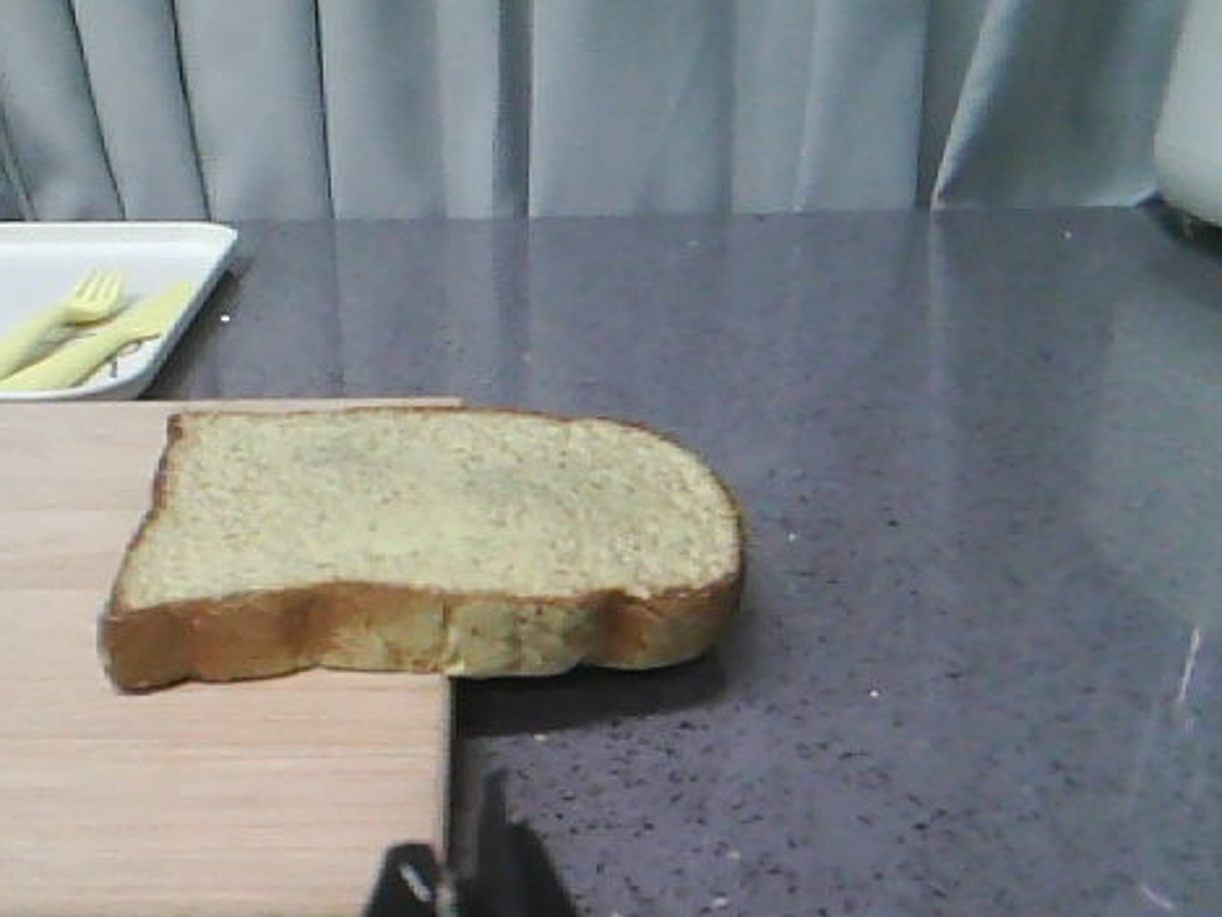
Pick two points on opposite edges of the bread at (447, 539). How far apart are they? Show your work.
Actual span ≈ 14.0 cm
Edges: (125, 550), (740, 530)
Span in the image = √((740 - 125)² + (550 - 530)²) = 615 px
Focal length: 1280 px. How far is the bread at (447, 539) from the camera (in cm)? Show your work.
Depth = focal length · actual span / span in the image = 1280 · 14.0 / 615 = 29.1 cm
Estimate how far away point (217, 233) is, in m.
0.636
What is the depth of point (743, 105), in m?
0.692
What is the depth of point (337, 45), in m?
0.686
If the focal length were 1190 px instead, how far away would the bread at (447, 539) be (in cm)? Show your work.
Depth = focal length · actual span / span in the image = 1190 · 14.0 / 615 = 27.1 cm
